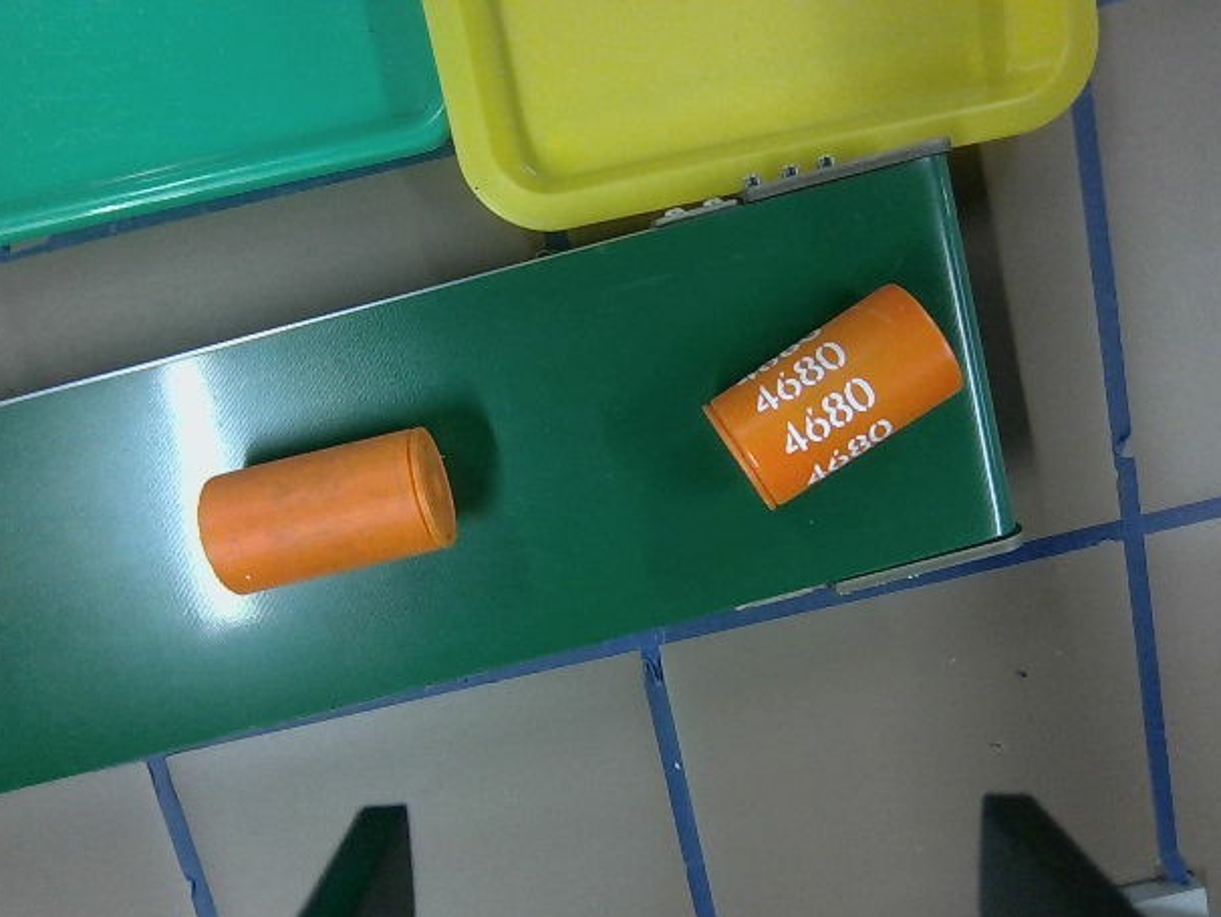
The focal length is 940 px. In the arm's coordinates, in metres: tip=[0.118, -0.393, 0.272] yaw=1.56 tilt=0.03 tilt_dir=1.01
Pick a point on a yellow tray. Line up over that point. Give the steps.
Yellow tray: pixel (597, 109)
Where the gripper would land: (638, 561)
Error right in the image ≈ -0.011 m
Error up in the image ≈ 0.188 m
Image right, in the arm's axes = (cos(yaw), sin(yaw)) = (cos(1.56), sin(1.56)) = (0.011, 1.000)
Image up, in the arm's axes = (-sin(yaw), cos(yaw)) = (-1.000, 0.011)
Move = error right × image right + error up × image up = -0.011 × (0.011, 1.000) + 0.188 × (-1.000, 0.011) = (-0.188, -0.009) m
Goal = tip + move = (0.118, -0.393) + (-0.188, -0.009) = (-0.070, -0.402) m
Length of the move = √((-0.188)² + (-0.009)²) = 0.188 m
Lined up before moving (within 0.02 m)? 0.188 ≥ 0.02, so no
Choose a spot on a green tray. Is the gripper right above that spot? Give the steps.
Green tray: pixel (561, 373)
Where the gripper would land: (638, 561)
Error right in the image ≈ -0.028 m
Error up in the image ≈ 0.075 m
Image right, in the arm's axes = (cos(yaw), sin(yaw)) = (cos(1.56), sin(1.56)) = (0.011, 1.000)
Image up, in the arm's axes = (-sin(yaw), cos(yaw)) = (-1.000, 0.011)
Move = error right × image right + error up × image up = -0.028 × (0.011, 1.000) + 0.075 × (-1.000, 0.011) = (-0.075, -0.027) m
Goal = tip + move = (0.118, -0.393) + (-0.075, -0.027) = (0.043, -0.420) m
Length of the move = √((-0.075)² + (-0.027)²) = 0.080 m
Lined up (within 0.02 m)? 0.080 ≥ 0.02, so no
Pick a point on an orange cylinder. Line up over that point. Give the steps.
Orange cylinder: pixel (367, 502)
Where the gripper would land: (638, 561)
Error right in the image ≈ -0.097 m
Error up in the image ≈ 0.031 m
Image right, in the arm's axes = (cos(yaw), sin(yaw)) = (cos(1.56), sin(1.56)) = (0.011, 1.000)
Image up, in the arm's axes = (-sin(yaw), cos(yaw)) = (-1.000, 0.011)
Move = error right × image right + error up × image up = -0.097 × (0.011, 1.000) + 0.031 × (-1.000, 0.011) = (-0.032, -0.097) m
Goal = tip + move = (0.118, -0.393) + (-0.032, -0.097) = (0.086, -0.490) m
Length of the move = √((-0.032)² + (-0.097)²) = 0.102 m
Lined up before moving (within 0.02 m)? 0.102 ≥ 0.02, so no
